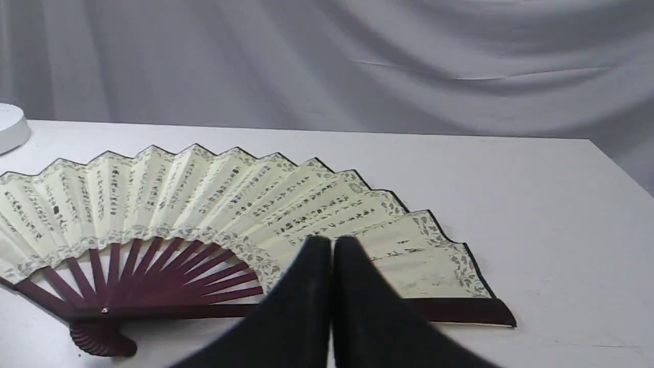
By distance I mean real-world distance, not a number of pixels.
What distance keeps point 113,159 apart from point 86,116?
1.963 feet

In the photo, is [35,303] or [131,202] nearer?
[35,303]

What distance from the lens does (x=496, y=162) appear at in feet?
2.02

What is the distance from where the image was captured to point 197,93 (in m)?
1.04

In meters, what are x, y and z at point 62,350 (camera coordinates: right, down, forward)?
(-0.195, 0.139, 0.338)

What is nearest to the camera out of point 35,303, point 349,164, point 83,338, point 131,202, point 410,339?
point 410,339

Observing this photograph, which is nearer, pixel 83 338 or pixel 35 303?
pixel 83 338

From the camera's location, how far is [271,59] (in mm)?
985

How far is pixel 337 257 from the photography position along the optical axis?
0.10 metres

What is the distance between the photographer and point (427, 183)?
56.3 cm

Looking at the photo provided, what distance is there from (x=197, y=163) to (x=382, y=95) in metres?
0.52

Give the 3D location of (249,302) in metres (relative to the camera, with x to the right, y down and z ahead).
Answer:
(-0.064, 0.111, 0.360)

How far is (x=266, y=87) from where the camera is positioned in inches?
40.13

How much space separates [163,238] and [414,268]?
0.771 ft

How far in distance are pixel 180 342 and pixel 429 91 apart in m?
0.76

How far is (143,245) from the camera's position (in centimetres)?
43.4

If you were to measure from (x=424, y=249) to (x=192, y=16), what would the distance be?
739 millimetres

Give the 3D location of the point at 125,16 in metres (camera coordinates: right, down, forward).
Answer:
(-0.425, -0.292, 0.967)

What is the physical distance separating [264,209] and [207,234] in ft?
0.22

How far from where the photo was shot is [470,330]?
36.4 centimetres

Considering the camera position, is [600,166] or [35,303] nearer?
[35,303]

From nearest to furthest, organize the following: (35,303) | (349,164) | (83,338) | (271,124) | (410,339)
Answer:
1. (410,339)
2. (83,338)
3. (35,303)
4. (349,164)
5. (271,124)

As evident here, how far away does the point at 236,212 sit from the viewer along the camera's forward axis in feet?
1.58
